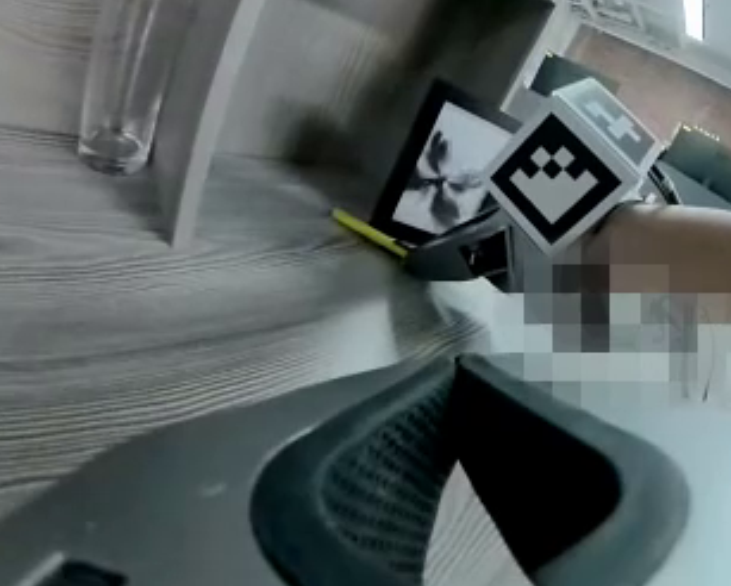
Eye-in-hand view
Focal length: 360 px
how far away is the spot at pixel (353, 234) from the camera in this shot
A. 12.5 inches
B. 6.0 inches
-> A
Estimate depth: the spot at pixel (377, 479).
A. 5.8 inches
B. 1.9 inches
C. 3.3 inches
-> C
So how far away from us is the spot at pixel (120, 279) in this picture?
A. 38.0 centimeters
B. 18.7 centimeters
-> B
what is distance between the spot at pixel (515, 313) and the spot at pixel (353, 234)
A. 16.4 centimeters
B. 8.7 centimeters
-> A
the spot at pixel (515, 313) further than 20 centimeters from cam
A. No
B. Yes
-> B
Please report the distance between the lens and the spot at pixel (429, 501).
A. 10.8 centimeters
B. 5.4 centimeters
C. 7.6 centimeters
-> A
